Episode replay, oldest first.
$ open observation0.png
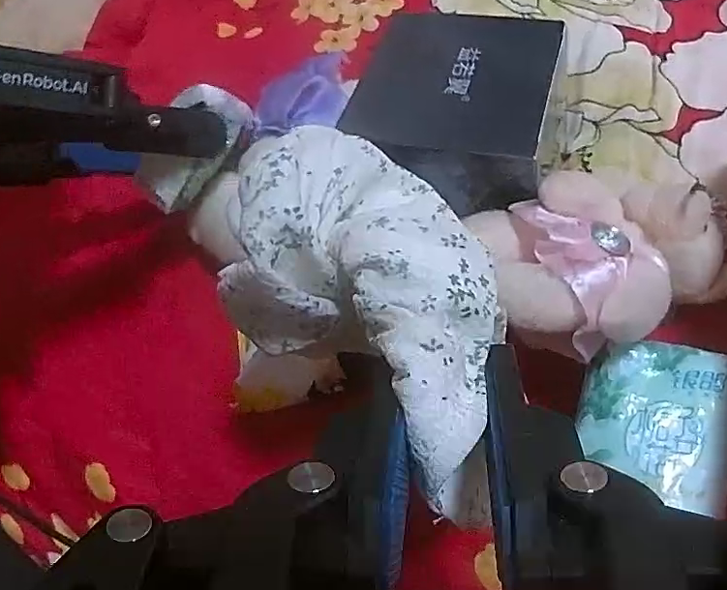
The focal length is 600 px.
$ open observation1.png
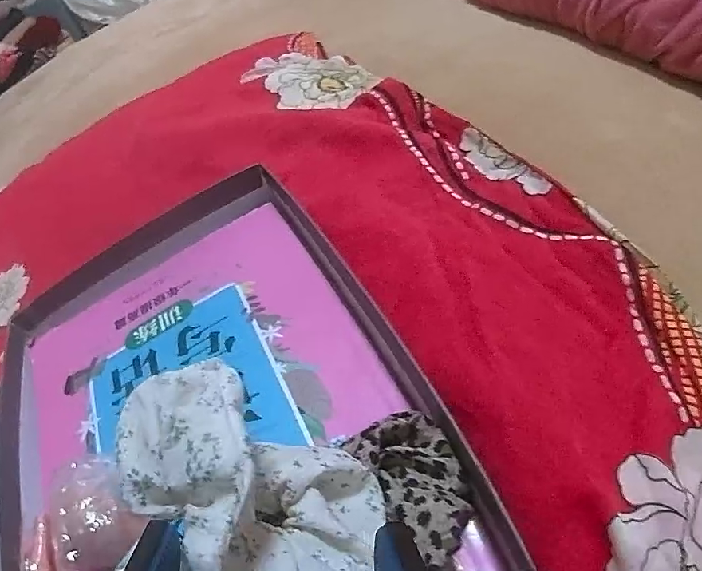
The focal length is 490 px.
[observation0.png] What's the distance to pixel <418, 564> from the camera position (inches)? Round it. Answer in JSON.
{"value_in": 8}
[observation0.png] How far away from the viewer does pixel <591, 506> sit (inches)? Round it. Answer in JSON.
{"value_in": 3}
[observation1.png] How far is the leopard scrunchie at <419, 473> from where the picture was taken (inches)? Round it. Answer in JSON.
{"value_in": 7}
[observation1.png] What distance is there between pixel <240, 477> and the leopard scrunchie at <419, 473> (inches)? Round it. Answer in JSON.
{"value_in": 3}
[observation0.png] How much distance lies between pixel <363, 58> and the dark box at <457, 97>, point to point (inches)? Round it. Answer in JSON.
{"value_in": 5}
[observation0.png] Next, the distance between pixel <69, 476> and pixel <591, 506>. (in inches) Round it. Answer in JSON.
{"value_in": 10}
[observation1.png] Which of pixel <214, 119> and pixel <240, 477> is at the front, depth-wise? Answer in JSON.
{"value": "pixel <240, 477>"}
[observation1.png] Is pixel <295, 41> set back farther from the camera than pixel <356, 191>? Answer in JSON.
{"value": true}
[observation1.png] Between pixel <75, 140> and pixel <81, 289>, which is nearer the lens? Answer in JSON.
{"value": "pixel <81, 289>"}
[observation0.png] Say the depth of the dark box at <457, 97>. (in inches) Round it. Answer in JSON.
{"value_in": 8}
